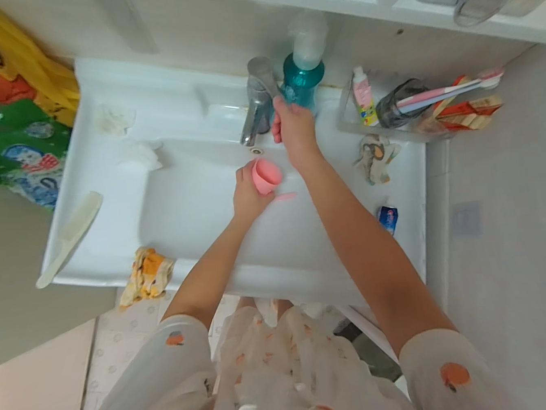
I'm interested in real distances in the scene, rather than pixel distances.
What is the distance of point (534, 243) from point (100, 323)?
5.405 ft

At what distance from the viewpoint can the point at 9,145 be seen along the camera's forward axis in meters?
0.573

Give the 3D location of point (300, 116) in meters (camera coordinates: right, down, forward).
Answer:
(0.042, -0.134, 0.356)

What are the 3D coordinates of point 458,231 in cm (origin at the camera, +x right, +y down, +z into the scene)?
(37.8, 5.5, 47.8)

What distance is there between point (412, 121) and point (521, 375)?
47.6 centimetres

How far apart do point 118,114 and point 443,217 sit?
2.564 ft

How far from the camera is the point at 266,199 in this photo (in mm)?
549

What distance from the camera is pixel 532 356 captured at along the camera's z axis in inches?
13.64

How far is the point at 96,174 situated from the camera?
53.6 cm

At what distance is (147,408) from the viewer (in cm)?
20.9

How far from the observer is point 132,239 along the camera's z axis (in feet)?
1.937

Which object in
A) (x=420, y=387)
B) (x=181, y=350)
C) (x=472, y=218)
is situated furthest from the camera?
(x=472, y=218)

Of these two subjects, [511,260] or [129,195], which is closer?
[511,260]

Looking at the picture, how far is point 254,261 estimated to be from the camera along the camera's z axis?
23.90 inches

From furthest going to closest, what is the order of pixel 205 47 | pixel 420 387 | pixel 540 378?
1. pixel 205 47
2. pixel 540 378
3. pixel 420 387

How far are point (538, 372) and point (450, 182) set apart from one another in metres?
0.344

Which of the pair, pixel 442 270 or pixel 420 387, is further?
pixel 442 270

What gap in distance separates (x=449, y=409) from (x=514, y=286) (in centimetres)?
30.3

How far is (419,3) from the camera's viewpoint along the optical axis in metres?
0.237

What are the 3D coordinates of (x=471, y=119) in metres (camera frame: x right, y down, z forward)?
(0.343, -0.147, 0.405)

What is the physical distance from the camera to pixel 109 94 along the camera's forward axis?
0.544 meters

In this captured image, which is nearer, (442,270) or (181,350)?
(181,350)

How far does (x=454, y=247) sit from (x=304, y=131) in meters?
0.410
